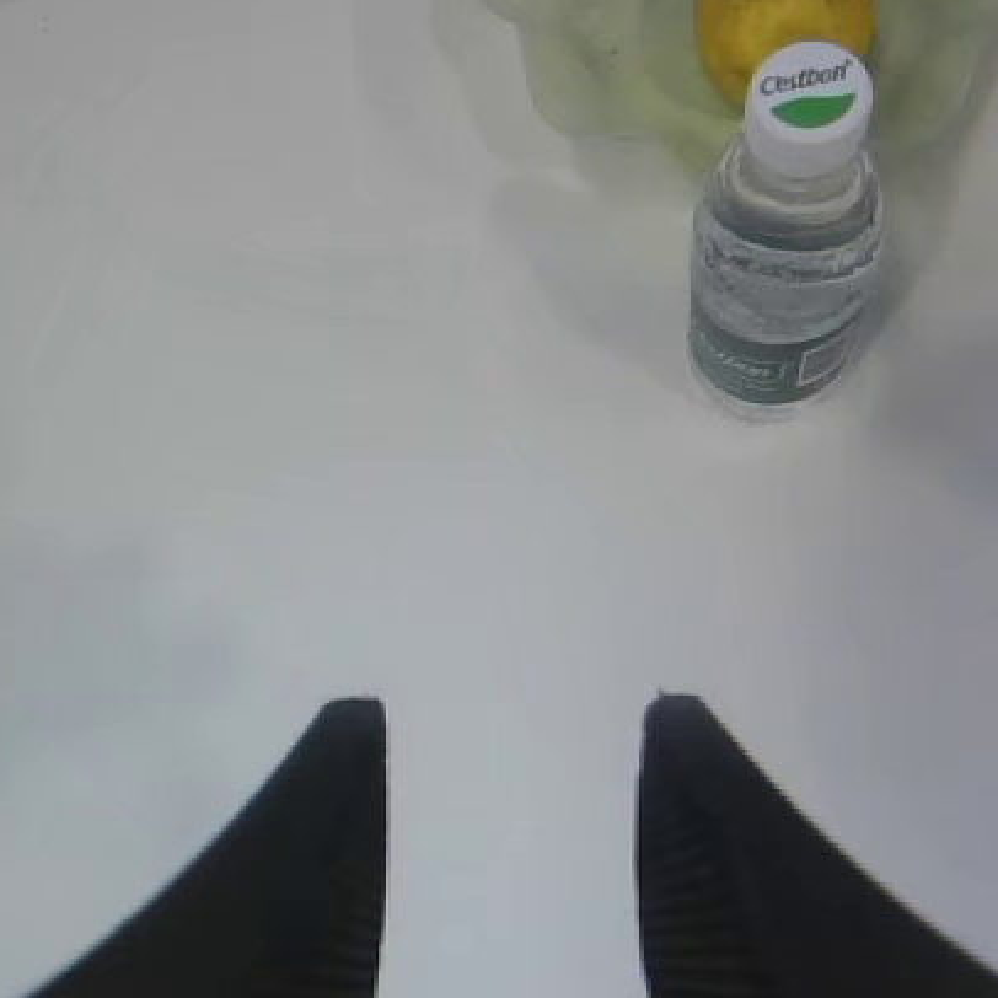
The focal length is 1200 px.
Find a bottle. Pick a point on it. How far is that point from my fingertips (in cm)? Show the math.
Where the fingertips would meet: pixel (508, 786), depth ≈ 12.0 cm
Bottle: pixel (785, 271), depth ≈ 36.1 cm
Forward = object depth − fingertip depth = 36.1 − 12.0 = 24.1 cm
Right of the fingertips ≈ 8.7 cm
Down from the fingertips ≈ -9.0 cm
Straight-line distance = √(forward² + right² + down²) = √(24.1² + 8.7² + (-9.0)²) = 27.2 cm
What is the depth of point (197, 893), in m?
0.08
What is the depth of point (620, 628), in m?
0.45
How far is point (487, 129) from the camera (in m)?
0.54
